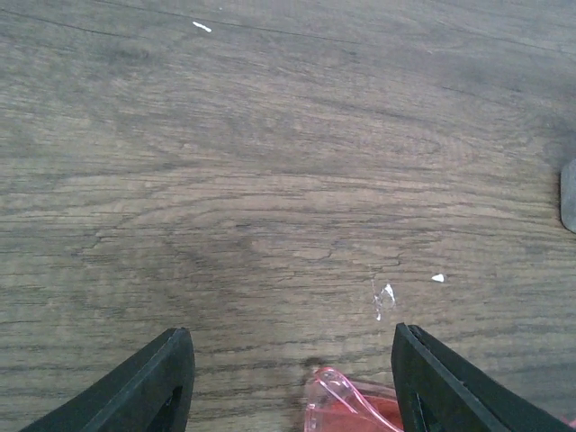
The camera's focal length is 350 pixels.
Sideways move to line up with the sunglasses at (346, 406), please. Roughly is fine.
Right: 3 centimetres
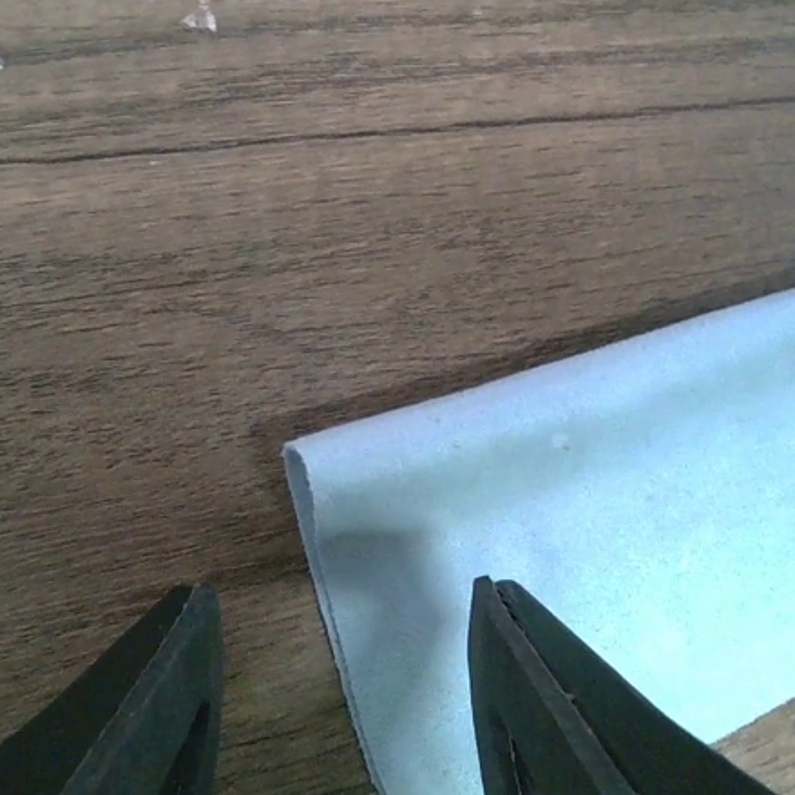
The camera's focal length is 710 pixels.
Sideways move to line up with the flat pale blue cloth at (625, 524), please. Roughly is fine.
Right: 5 centimetres
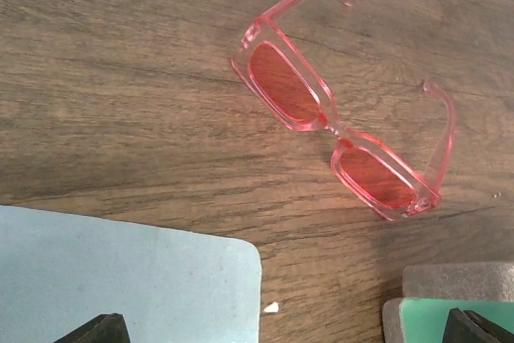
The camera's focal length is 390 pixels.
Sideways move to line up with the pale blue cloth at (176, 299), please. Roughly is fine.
Left: 5 centimetres
